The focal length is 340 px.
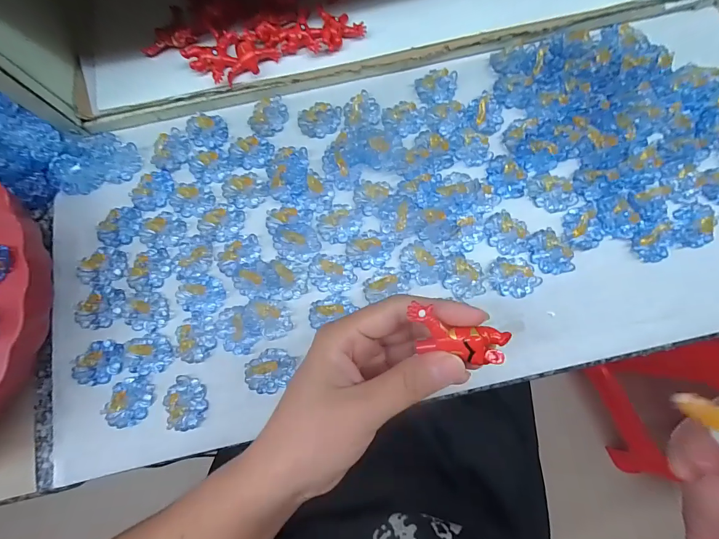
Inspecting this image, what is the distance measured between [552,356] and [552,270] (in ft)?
0.216

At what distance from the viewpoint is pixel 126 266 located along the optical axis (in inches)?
11.07

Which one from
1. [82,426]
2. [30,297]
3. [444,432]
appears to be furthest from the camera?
[444,432]

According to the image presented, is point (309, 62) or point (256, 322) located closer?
point (256, 322)

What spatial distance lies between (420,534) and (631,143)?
12.73 inches

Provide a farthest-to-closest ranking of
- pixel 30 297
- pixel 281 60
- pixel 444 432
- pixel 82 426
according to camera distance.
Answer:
pixel 444 432 > pixel 281 60 > pixel 82 426 > pixel 30 297

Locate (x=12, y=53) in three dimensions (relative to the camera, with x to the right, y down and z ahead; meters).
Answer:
(-0.236, -0.147, 0.234)

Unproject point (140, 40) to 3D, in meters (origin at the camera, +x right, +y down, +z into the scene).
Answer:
(-0.203, -0.213, 0.320)

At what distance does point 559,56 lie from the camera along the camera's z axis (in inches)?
11.41

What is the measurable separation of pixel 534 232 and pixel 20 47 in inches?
15.67

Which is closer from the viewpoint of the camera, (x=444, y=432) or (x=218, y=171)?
(x=218, y=171)

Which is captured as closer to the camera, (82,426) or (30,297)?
(30,297)

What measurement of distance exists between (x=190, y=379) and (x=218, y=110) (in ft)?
0.741

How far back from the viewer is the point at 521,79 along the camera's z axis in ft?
0.969

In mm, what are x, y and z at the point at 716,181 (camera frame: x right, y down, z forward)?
(285, -70, 275)

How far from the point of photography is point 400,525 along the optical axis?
230 mm

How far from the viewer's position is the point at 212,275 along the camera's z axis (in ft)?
0.907

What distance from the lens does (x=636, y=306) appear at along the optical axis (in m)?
0.263

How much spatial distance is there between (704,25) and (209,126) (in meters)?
0.459

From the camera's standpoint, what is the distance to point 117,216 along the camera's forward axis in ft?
0.927

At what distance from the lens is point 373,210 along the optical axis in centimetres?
28.4

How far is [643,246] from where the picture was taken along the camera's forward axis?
26.8 centimetres

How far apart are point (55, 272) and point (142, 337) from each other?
8.6cm
